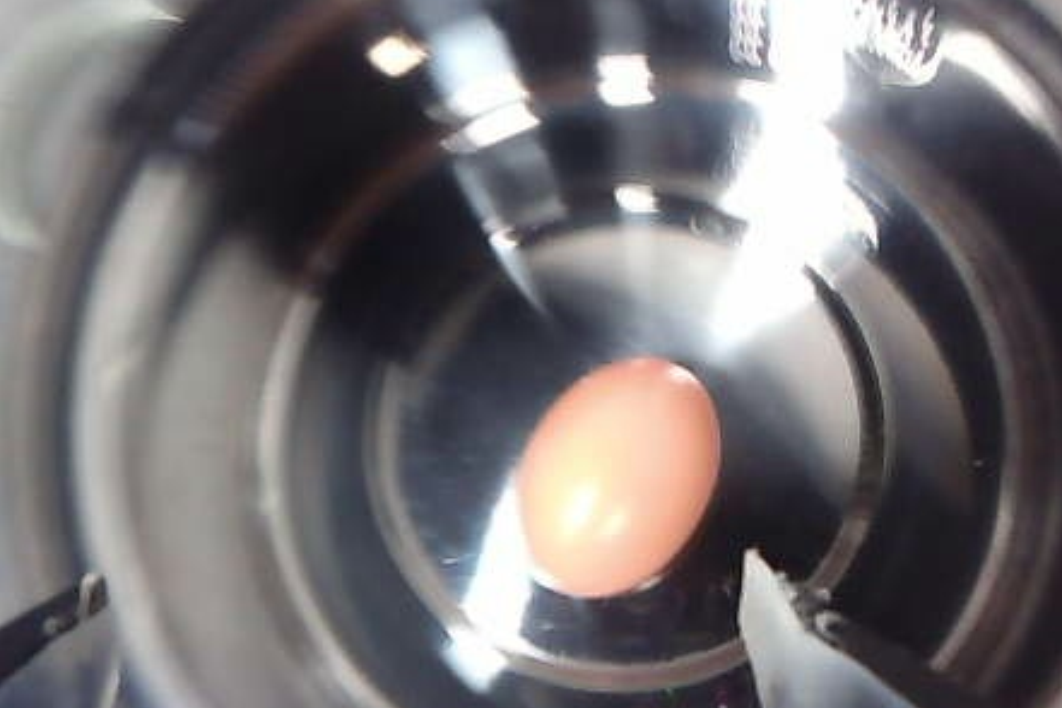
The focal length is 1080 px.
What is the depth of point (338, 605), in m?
0.27
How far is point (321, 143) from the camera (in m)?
0.25
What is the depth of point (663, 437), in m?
0.23
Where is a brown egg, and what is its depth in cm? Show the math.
Location: (620, 465)
Endpoints: (559, 591), (672, 365)
Span in pixels = √((672 − 559)² + (591 − 365)²) = 253 px
Real span ≈ 5.7 cm
Depth = focal length × real span / span in pixels = 1080 × 5.7 / 253 = 24.3 cm
